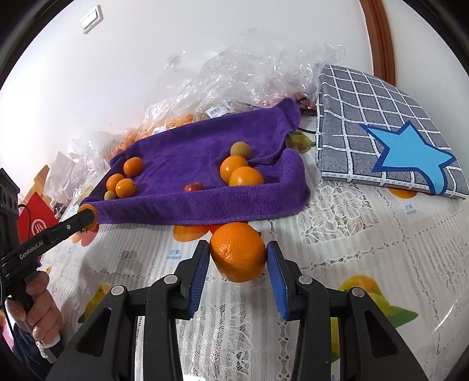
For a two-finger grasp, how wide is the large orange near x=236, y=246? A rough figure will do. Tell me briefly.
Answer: Roughly 34 mm.
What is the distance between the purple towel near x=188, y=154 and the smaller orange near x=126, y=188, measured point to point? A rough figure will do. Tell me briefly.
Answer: Straight line: 122 mm.
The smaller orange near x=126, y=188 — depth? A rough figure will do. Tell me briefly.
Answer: It's about 243 mm away.
